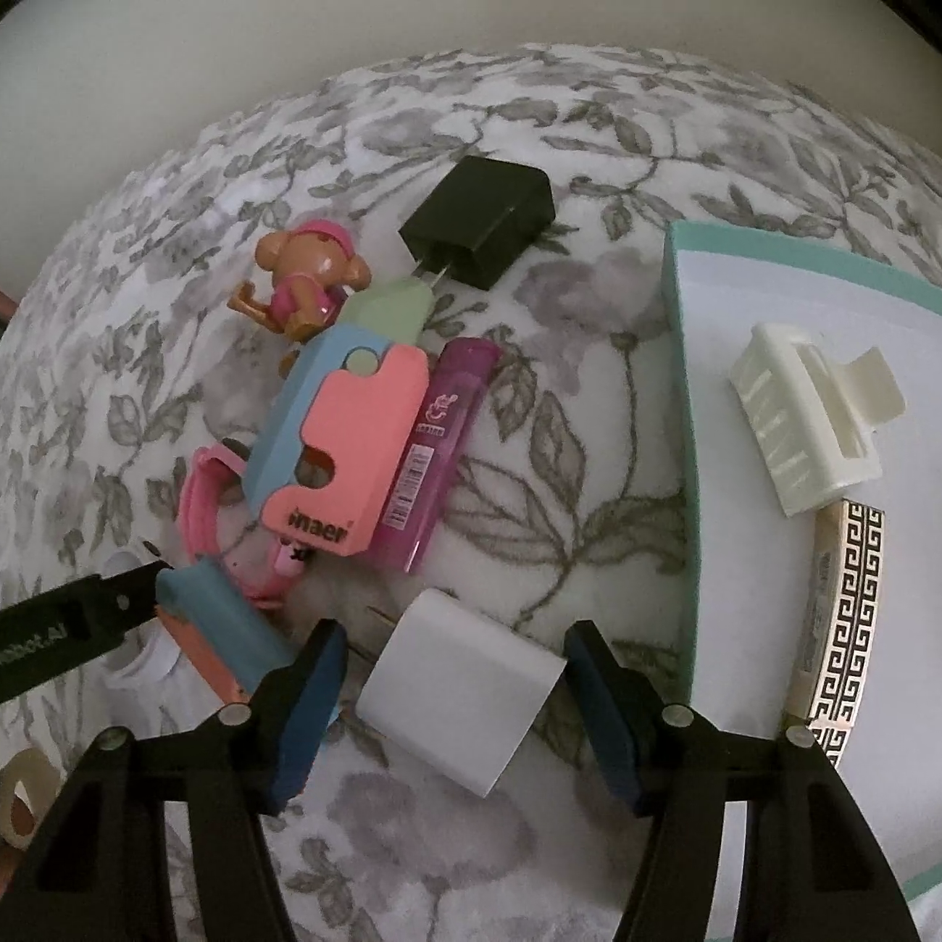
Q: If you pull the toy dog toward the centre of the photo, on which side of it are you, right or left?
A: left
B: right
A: B
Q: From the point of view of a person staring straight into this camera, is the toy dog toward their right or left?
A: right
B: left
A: A
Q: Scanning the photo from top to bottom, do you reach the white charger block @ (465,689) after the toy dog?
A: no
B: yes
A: B
